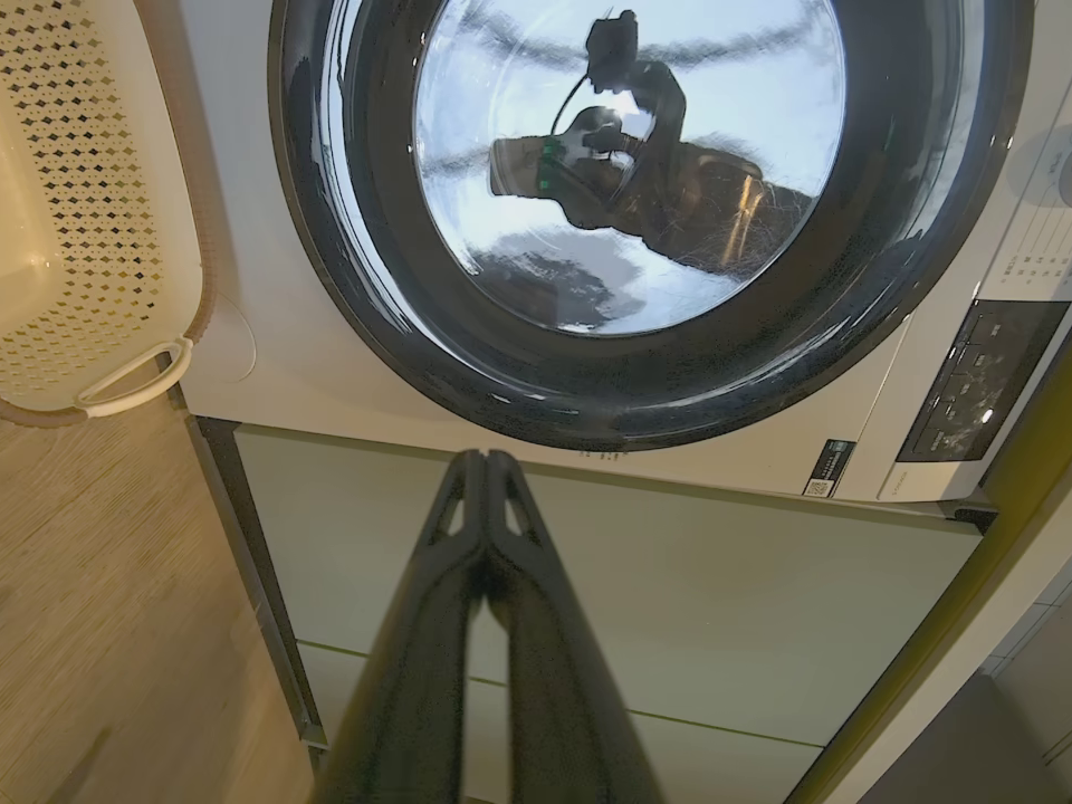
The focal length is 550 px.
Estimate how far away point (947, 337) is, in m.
0.405
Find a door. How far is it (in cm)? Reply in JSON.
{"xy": [643, 380], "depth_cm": 45.5}
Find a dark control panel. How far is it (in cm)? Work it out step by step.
Position in the image: (985, 380)
Opposite edges: (935, 461), (1022, 301)
Size in pixels = sqrt((1022 - 935)^2 + (461 - 301)^2) = 182 px
Real size ≈ 14.5 cm
Depth = focal length * real size / size in pixels = 550 * 14.5 / 182 = 43.8 cm
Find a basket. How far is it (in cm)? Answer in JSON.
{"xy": [107, 222], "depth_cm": 45.4}
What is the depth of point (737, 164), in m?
0.393
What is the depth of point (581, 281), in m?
0.451
